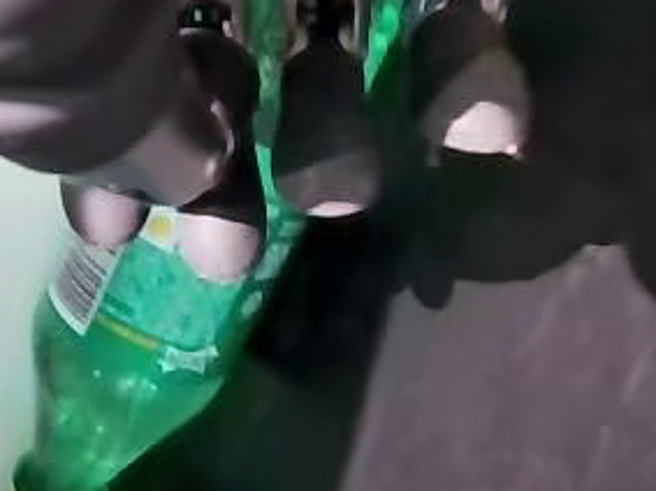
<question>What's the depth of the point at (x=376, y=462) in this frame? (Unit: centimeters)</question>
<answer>It's roughly 18.8 cm from the lens.</answer>
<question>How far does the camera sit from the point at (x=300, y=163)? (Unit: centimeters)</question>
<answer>Its depth is about 11.3 cm.</answer>
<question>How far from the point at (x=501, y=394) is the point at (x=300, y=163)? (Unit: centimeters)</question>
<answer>roughly 8.6 cm</answer>
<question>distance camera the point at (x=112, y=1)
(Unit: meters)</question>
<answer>0.057 m or so.</answer>
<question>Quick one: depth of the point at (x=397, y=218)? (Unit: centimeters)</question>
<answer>About 19.5 cm.</answer>
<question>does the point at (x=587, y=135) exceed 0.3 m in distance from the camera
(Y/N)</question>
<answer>N</answer>
